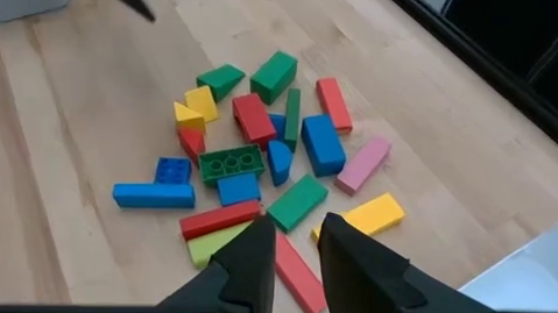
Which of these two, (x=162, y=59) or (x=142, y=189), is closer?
(x=142, y=189)

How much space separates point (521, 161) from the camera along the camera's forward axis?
43.4 cm

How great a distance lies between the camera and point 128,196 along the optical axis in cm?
35.3

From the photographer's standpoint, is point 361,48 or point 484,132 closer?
point 484,132

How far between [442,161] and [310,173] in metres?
0.151

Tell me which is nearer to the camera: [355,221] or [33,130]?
[355,221]

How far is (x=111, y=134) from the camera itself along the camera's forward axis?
0.417 meters

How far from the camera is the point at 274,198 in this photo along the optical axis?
1.268 ft

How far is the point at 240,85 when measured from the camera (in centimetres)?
47.1

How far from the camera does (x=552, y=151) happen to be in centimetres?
44.4

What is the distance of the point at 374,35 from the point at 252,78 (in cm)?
21.0

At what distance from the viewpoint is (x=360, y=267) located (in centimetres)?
7.3

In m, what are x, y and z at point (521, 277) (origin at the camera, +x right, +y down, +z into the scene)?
(0.226, 0.113, 0.355)

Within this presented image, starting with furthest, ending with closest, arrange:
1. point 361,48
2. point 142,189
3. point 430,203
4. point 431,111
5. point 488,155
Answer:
point 361,48 > point 431,111 > point 488,155 > point 430,203 > point 142,189

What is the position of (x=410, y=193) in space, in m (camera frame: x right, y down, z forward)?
(0.139, 0.040, 0.402)

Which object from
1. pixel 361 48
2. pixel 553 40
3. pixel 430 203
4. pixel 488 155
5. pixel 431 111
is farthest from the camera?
pixel 553 40

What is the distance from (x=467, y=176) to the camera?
41.9cm

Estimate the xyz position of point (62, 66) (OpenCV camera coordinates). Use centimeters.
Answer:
(-27.7, -11.5, 46.9)

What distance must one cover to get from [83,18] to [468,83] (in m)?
0.535

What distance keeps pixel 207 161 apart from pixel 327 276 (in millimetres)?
305

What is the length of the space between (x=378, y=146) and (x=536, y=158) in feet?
0.616

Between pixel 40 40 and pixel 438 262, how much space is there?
55.6 cm

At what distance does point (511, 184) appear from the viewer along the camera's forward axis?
1.367 ft
